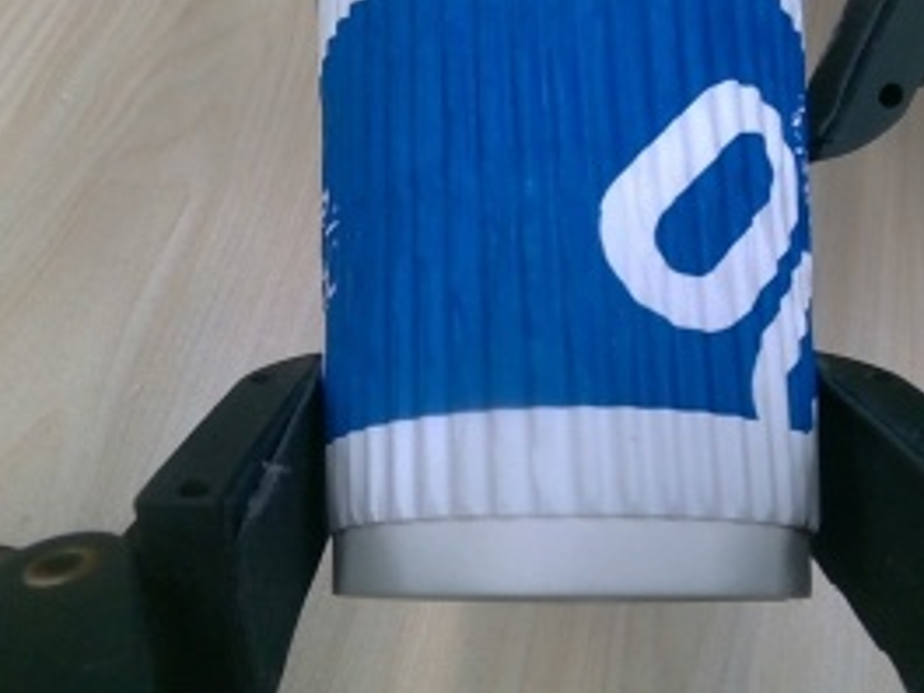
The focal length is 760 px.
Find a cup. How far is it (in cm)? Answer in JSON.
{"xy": [568, 348], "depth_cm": 6.7}
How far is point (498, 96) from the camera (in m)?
0.070
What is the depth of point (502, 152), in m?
0.070
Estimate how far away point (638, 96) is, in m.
0.070
